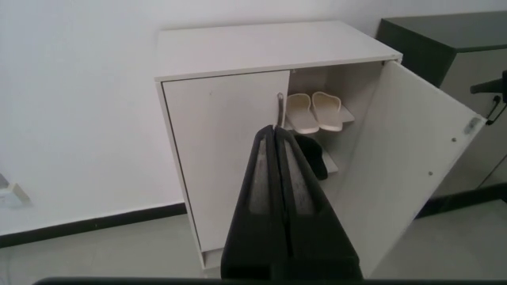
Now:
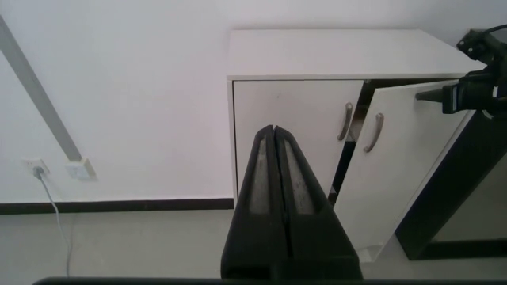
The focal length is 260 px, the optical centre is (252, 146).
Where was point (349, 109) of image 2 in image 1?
[281, 99]
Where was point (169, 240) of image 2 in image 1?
[126, 256]
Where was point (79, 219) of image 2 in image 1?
[16, 253]
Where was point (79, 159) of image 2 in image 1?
[6, 185]
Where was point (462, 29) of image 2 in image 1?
[375, 20]
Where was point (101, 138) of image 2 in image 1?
[31, 159]
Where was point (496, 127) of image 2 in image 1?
hidden
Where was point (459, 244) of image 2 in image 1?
hidden
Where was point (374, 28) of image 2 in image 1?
[300, 22]
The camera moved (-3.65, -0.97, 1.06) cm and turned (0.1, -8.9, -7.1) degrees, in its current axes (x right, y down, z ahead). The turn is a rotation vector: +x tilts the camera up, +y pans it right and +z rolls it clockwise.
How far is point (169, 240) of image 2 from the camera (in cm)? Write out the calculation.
Same point in image 1: (126, 256)
Lens distortion: small
Without the rotation = (126, 256) rotated by (-0.1, 8.9, 7.1) degrees = (161, 237)
Parallax in x = 161 − 169 = -8 px, too small to triangulate
Depth ≈ 102.0 cm
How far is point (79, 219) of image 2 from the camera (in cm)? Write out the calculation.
Same point in image 1: (16, 253)
Lens distortion: small
Without the rotation = (16, 253) rotated by (-0.1, 8.9, 7.1) degrees = (71, 217)
Parallax in x = 71 − 79 = -8 px, too small to triangulate
Depth ≈ 107.0 cm
